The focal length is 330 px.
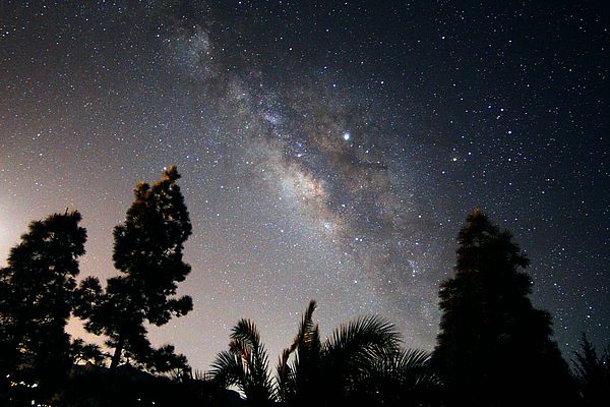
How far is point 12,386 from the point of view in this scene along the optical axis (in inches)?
533

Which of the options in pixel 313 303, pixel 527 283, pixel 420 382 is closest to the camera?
pixel 420 382

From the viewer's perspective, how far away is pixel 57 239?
54.5 feet

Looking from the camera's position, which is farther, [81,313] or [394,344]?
[81,313]

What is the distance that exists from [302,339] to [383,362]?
1.67 metres

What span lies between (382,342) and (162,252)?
13345 mm

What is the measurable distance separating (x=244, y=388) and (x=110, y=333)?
1129cm

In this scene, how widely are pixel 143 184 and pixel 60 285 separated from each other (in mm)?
6202

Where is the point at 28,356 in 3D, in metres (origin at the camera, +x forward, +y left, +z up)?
(14.71, 12.28, -6.81)

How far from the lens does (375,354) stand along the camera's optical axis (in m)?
5.41

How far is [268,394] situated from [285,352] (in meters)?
0.86

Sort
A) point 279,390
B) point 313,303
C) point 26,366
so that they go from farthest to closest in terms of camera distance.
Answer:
point 26,366
point 313,303
point 279,390

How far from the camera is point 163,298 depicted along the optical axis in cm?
1546

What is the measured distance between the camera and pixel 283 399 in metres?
5.63

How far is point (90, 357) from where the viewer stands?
47.0 feet

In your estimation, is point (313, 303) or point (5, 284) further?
point (5, 284)

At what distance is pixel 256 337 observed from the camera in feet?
22.2

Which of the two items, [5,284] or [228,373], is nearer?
[228,373]

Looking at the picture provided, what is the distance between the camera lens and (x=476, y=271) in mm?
12797

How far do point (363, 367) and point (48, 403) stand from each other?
43.2ft

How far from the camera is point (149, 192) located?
16672mm

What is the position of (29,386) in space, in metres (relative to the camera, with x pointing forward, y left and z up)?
(13.66, 11.36, -7.54)

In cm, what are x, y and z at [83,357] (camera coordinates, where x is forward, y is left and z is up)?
(1436, 960, -669)
